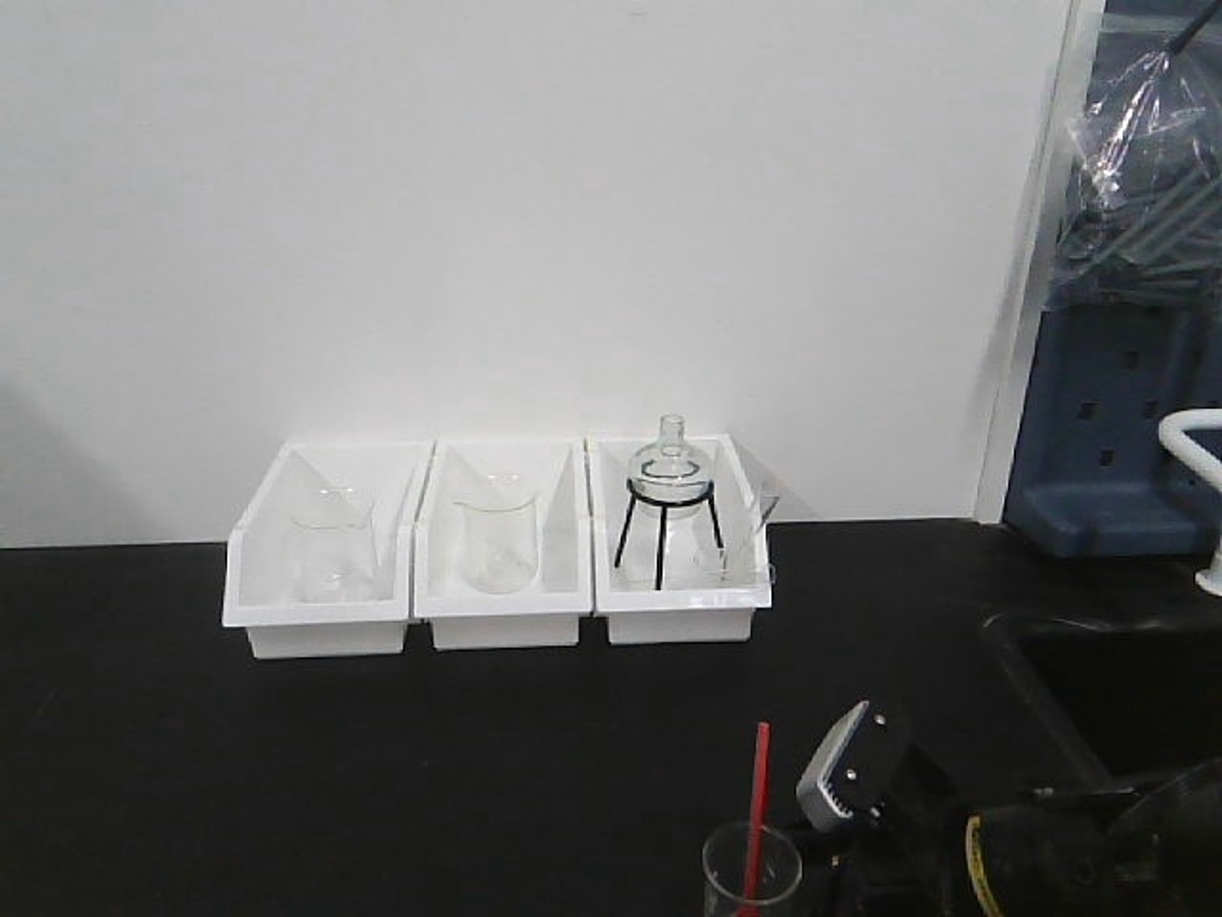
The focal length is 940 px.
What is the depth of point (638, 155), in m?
0.888
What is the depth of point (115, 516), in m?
1.010
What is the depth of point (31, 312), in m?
0.905
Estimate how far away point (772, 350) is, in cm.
97.3
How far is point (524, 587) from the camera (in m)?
0.941
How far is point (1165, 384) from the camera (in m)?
0.989
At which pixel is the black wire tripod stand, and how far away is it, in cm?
(667, 501), 86.8 cm
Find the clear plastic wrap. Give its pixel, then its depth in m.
(1144, 201), 0.857 m
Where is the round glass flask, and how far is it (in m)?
(674, 482), 0.902 m
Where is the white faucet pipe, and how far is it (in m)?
(1173, 430), 0.839 m
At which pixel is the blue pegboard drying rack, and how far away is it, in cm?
(1131, 344), 96.6 cm
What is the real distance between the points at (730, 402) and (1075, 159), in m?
0.391
